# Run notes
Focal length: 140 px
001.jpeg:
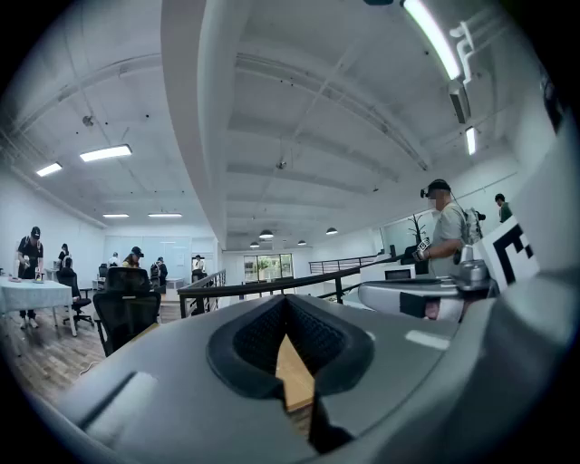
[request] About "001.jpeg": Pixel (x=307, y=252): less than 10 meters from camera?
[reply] Yes.
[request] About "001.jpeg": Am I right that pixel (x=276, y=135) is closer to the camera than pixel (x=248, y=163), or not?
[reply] Yes.
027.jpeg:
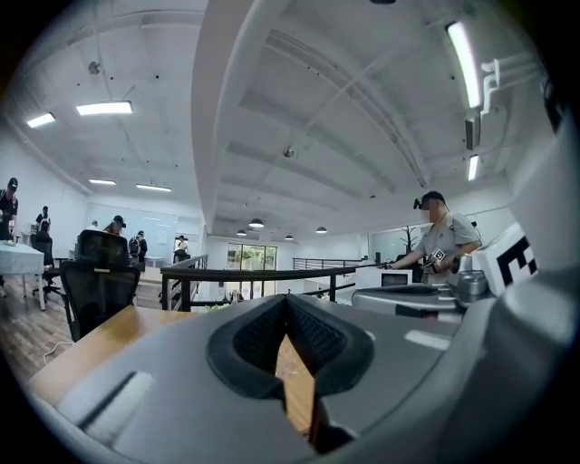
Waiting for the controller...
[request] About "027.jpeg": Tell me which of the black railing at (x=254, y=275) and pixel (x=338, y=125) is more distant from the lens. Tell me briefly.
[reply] I'd go with pixel (x=338, y=125).
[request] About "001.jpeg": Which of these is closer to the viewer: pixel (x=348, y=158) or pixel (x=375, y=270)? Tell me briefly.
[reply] Pixel (x=375, y=270), it seems.
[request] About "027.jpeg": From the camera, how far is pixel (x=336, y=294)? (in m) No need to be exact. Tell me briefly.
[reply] That's 1.5 meters.
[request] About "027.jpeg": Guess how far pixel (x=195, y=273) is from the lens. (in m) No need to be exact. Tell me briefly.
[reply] Depth: 0.8 meters.
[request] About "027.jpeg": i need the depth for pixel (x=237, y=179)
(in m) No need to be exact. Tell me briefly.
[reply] 4.5 meters, roughly.
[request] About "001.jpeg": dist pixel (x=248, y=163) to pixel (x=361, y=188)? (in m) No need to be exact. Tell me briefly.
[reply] Roughly 4.3 meters.
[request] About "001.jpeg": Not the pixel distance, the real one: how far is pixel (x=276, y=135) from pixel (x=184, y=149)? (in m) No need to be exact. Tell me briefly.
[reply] roughly 2.2 meters
